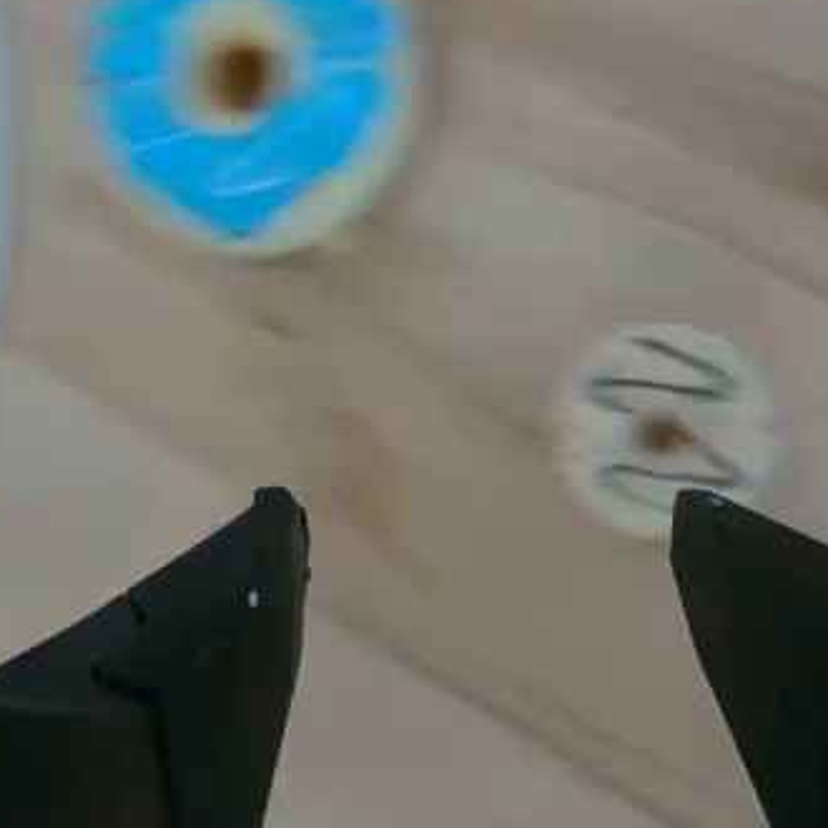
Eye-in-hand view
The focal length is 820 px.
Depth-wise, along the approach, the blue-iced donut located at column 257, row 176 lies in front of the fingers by 9.3 cm.
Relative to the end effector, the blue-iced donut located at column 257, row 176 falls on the left.
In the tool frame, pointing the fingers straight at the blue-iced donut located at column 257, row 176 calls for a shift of 4.6 cm to the left and 3.5 cm up.
